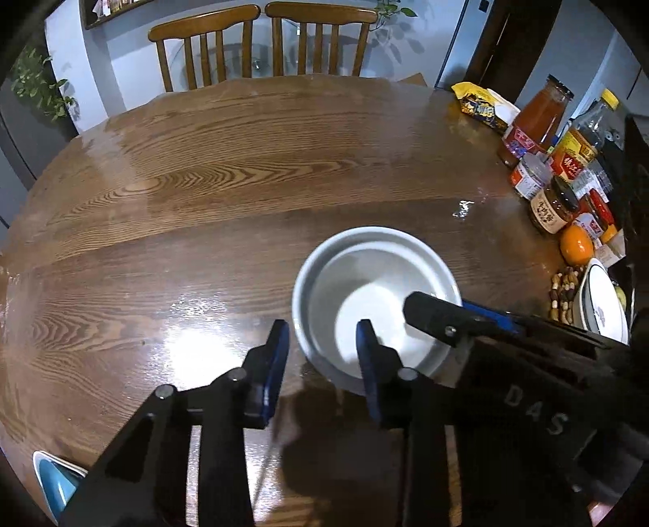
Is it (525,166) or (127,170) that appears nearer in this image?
(127,170)

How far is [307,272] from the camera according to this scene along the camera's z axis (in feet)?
0.38

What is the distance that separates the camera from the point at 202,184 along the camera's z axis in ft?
0.70

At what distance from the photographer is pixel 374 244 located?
133 millimetres

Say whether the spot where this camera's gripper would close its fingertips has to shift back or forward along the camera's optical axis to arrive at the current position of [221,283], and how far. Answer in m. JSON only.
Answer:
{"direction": "forward", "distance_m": 0.041}

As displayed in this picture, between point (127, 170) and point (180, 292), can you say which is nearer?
point (180, 292)

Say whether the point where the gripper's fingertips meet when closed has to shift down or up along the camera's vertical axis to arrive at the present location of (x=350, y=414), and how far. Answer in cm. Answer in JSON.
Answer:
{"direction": "down", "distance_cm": 6.3}

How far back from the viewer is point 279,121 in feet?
0.88

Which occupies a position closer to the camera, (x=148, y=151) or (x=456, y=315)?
(x=456, y=315)

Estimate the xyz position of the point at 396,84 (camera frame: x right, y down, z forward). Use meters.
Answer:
(0.139, -0.355, 0.380)

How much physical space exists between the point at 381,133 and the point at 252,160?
16.3 cm

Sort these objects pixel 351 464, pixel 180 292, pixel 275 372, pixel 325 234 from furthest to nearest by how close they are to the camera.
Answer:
pixel 325 234
pixel 180 292
pixel 351 464
pixel 275 372

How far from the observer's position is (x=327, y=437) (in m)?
0.13

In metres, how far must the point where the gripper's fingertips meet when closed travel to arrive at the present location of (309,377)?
0.04

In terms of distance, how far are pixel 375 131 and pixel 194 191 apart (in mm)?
225

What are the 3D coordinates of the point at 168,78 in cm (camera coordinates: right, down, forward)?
(-61.6, -72.6, 61.3)

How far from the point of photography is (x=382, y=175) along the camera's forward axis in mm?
241

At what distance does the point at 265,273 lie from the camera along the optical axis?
0.18 m

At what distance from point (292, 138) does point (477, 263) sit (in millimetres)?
235

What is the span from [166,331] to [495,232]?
0.32 meters

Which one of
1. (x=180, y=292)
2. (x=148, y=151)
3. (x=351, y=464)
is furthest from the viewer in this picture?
(x=148, y=151)

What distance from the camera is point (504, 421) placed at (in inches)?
1.39

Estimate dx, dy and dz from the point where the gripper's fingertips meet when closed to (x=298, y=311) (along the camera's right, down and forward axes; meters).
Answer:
(-0.012, -0.015, -0.024)

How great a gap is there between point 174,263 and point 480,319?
20.5cm

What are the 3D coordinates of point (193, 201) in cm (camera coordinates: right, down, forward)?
(-12.3, -5.9, 20.2)

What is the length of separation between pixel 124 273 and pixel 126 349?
0.221 ft

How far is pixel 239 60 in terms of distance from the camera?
753 mm
